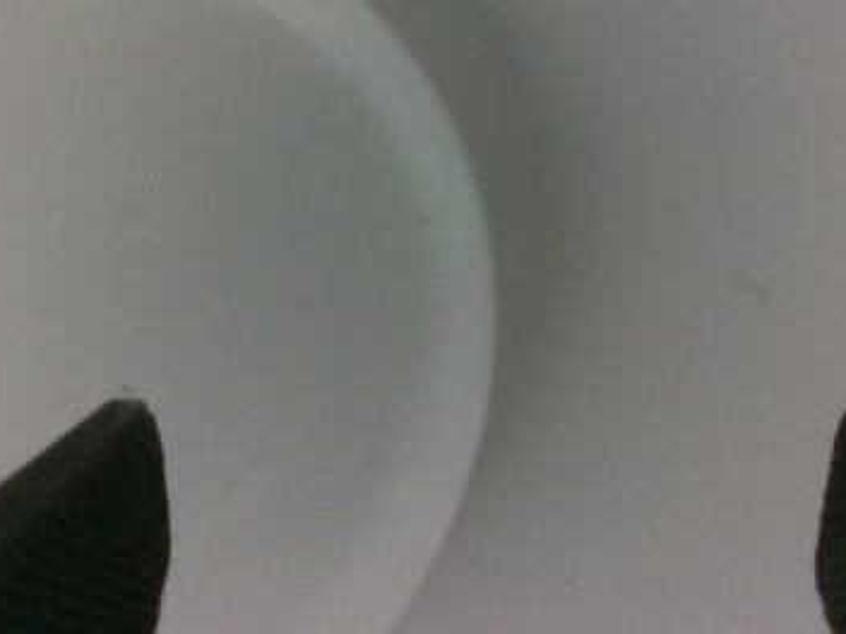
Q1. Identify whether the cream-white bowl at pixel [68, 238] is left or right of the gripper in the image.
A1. left

